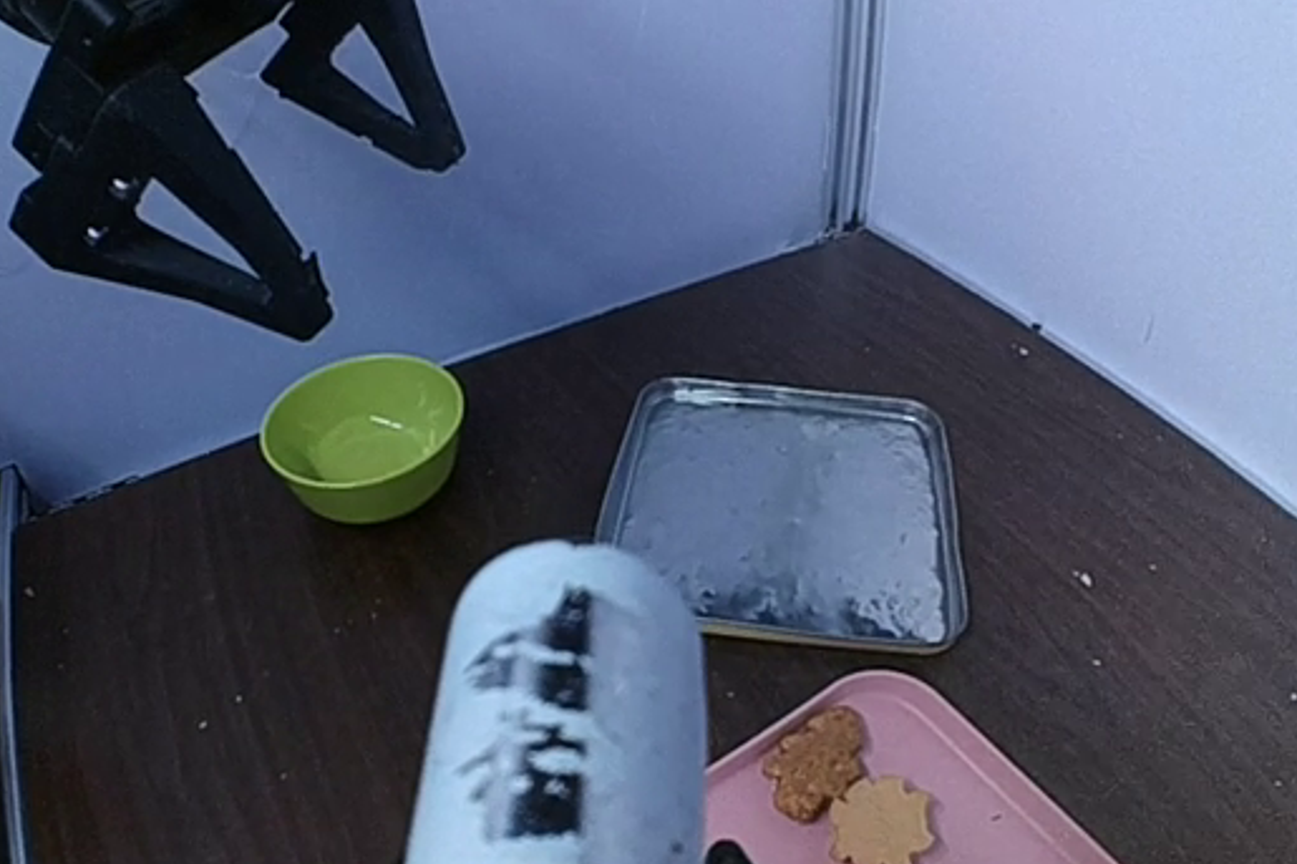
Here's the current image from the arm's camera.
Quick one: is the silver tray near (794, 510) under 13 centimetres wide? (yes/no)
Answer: no
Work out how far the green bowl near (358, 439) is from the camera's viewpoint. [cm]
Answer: roughly 49.6 centimetres
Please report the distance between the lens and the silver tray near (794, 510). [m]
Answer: roughly 0.444 metres
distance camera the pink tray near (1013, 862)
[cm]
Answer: roughly 27.7 centimetres
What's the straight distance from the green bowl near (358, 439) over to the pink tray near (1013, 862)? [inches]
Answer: roughly 16.0 inches
